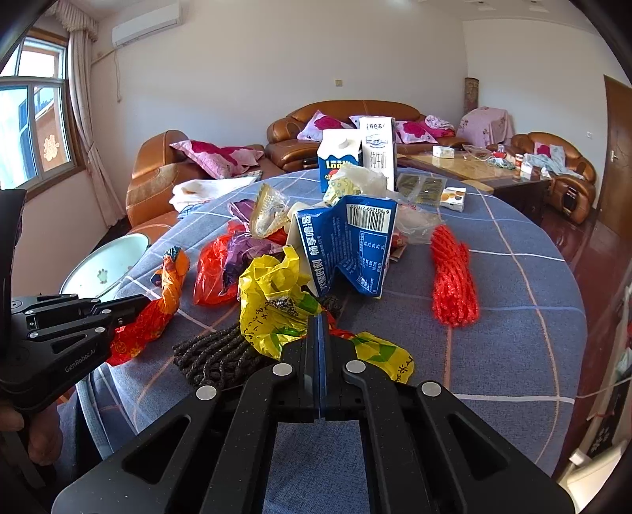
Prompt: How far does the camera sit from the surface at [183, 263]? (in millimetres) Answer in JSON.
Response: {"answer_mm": 228}

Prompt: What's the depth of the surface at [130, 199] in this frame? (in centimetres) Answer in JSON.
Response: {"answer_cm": 104.7}

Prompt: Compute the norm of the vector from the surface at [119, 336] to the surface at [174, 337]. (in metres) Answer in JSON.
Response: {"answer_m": 0.049}

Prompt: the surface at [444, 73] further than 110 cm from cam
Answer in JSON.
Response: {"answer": true}

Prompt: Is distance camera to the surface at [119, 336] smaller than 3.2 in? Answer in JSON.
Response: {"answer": false}

